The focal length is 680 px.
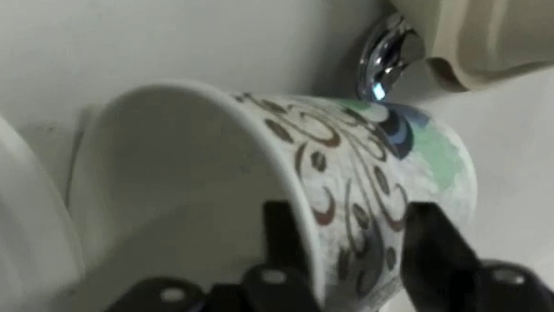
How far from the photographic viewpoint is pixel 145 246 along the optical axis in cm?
18.9

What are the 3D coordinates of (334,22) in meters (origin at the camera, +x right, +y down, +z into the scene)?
(0.019, -0.045, 0.236)

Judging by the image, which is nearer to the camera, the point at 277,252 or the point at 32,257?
the point at 277,252

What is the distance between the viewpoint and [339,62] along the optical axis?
0.246 meters

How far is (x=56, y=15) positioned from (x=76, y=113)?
0.028 meters

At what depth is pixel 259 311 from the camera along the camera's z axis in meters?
0.115

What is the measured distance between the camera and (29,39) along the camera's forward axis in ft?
0.536

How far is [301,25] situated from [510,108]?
167mm

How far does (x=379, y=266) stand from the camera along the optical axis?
0.544ft

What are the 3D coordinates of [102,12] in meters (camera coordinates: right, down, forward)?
(-0.045, -0.037, 0.174)

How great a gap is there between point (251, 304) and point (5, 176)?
76mm

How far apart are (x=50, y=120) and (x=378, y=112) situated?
0.307ft

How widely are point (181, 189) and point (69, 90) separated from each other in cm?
3.9

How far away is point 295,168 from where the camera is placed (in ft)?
0.477

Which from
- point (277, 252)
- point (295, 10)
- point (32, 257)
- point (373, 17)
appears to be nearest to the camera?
point (277, 252)

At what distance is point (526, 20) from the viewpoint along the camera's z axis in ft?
0.656

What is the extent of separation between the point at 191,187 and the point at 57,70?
4.6cm

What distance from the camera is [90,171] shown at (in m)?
0.185

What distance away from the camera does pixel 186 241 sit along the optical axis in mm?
183

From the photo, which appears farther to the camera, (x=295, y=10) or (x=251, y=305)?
(x=295, y=10)

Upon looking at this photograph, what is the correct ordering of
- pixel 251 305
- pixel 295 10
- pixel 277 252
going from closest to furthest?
pixel 251 305 → pixel 277 252 → pixel 295 10

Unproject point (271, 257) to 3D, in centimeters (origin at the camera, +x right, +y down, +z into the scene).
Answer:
(-0.1, 2.1, 14.1)
